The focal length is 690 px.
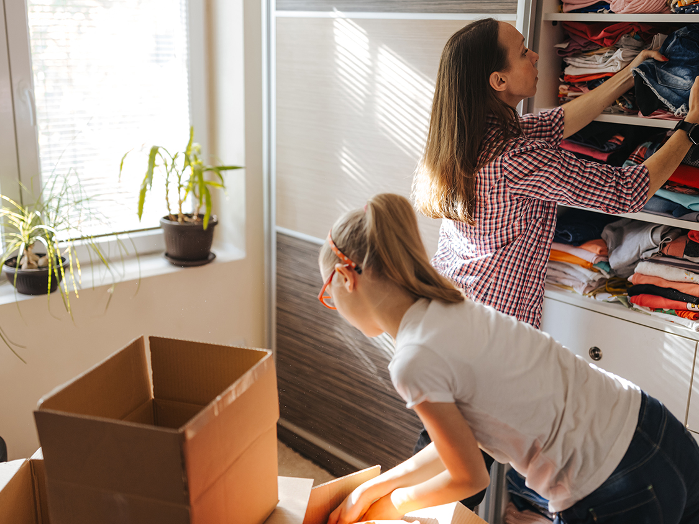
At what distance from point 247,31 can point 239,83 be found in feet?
0.58

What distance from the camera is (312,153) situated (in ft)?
7.70

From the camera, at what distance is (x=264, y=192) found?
256cm

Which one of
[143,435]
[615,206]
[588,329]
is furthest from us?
[588,329]

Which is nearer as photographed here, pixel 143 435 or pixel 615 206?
pixel 143 435

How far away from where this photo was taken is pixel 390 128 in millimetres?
2083

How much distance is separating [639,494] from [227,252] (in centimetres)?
180

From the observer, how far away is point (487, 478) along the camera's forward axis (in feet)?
3.53

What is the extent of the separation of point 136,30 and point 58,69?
0.32 m

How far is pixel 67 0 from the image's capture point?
2192 mm

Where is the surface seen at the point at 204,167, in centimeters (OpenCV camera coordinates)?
(-53, -34, 249)

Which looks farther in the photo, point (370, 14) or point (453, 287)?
point (370, 14)

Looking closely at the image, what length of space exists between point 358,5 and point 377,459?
1481mm

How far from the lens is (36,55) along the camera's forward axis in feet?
7.10

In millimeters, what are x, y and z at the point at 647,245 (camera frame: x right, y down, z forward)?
(756, -42, 1778)

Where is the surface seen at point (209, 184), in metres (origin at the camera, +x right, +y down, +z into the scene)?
(-0.47, -0.26, 2.27)

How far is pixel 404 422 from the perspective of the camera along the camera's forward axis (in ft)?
7.29

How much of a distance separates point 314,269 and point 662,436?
1.45 metres

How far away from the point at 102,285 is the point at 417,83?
118 cm

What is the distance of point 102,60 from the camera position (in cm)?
231

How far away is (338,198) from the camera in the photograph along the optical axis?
7.52 ft

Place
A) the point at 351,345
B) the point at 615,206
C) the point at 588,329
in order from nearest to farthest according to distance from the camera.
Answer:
the point at 615,206
the point at 588,329
the point at 351,345

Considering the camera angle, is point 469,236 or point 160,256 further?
point 160,256
